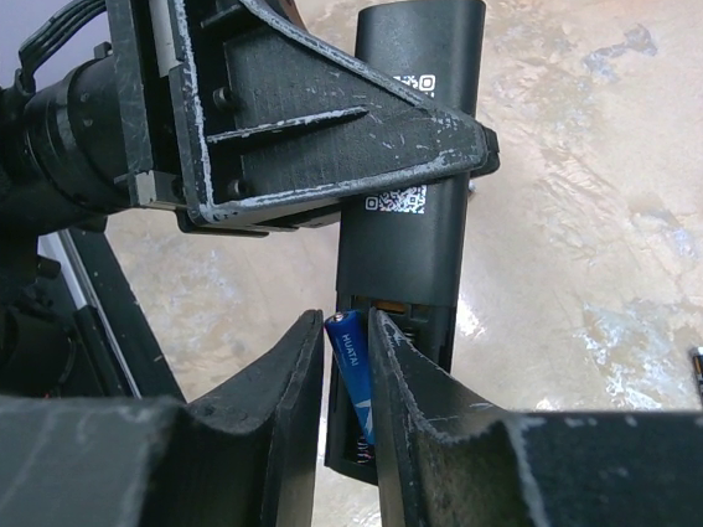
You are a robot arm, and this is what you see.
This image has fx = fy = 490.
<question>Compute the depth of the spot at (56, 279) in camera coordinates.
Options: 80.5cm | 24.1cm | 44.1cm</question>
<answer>44.1cm</answer>
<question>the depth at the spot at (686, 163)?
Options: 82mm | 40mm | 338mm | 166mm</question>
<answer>338mm</answer>
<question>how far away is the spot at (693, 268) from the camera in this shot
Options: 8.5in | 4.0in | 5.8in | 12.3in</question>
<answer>12.3in</answer>
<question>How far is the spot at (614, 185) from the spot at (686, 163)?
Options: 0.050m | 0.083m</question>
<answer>0.050m</answer>
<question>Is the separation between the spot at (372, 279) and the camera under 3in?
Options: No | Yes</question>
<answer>No</answer>
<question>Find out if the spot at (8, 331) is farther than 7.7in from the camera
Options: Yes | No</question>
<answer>Yes</answer>
